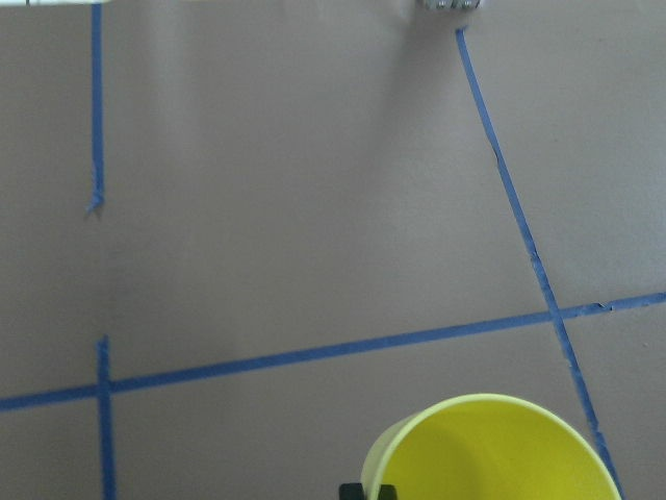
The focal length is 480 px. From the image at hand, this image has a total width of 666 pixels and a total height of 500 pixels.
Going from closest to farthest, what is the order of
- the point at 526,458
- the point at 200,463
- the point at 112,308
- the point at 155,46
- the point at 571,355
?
the point at 526,458 < the point at 200,463 < the point at 112,308 < the point at 571,355 < the point at 155,46

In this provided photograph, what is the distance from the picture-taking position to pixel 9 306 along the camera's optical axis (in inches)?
15.59

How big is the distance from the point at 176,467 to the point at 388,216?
282mm

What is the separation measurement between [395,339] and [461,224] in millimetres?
135

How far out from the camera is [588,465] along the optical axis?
7.35 inches

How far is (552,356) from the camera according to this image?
0.438 meters

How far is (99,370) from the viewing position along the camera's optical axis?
1.270 ft

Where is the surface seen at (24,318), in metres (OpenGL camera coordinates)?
(-0.253, -0.053, -0.394)

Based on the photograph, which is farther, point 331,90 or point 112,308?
point 331,90

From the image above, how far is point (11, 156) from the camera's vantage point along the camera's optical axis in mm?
444

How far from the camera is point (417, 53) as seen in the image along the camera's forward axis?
54.8cm

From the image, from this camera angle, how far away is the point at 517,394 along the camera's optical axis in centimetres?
42.1

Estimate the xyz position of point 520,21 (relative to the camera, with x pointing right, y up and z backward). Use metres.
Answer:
(0.228, 0.281, -0.587)

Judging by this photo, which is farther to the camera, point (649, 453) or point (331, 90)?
point (331, 90)

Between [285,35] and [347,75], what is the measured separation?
83mm

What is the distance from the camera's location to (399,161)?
0.493 meters

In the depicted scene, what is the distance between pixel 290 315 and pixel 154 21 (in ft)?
1.161

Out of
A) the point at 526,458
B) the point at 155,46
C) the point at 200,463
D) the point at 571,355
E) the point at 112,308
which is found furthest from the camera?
the point at 155,46

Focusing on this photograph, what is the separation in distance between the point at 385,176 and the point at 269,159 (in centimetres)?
11.7

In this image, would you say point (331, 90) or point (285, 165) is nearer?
point (285, 165)

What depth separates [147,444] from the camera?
14.65 inches

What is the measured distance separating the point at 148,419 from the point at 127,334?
71 millimetres

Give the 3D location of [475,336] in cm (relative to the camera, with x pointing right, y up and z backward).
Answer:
(12.7, -7.6, -43.5)
